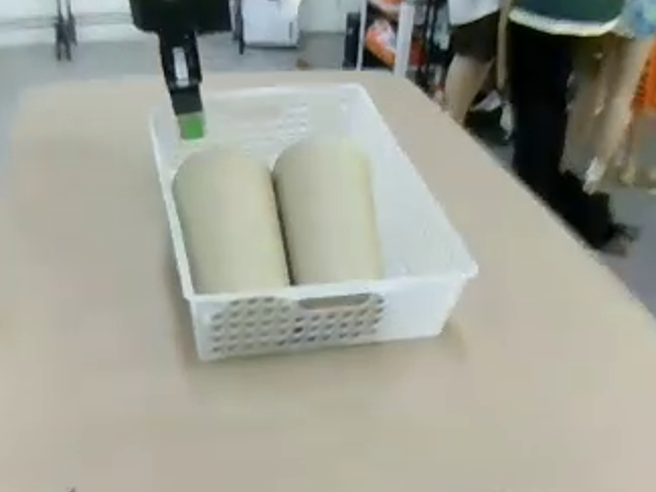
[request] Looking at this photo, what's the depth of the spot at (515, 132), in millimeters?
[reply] 2210 mm.
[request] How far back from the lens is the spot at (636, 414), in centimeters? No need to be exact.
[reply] 51 cm.
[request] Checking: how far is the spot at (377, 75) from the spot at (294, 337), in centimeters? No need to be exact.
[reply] 68 cm.
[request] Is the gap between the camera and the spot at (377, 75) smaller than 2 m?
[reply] Yes.
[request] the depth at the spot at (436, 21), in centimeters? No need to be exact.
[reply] 299 cm.
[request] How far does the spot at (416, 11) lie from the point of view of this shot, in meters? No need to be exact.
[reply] 2.98 m.
